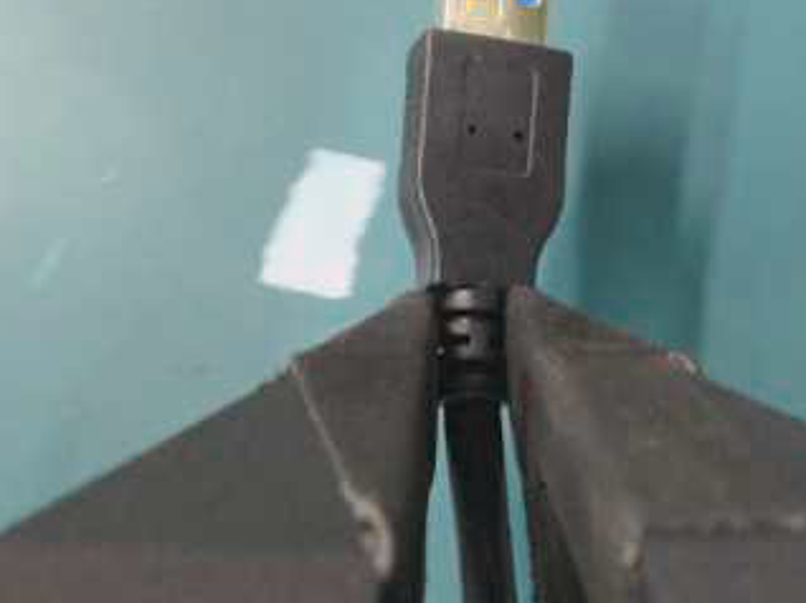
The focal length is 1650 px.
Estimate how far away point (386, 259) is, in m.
0.199
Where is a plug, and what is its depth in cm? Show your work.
Location: (485, 107)
Endpoints: (407, 105), (567, 115)
Span in pixels = √((567 − 407)² + (115 − 105)²) = 160 px
Real span ≈ 1.6 cm
Depth = focal length × real span / span in pixels = 1650 × 1.6 / 160 = 16.5 cm
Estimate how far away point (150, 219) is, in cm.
20.2
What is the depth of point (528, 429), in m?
0.144
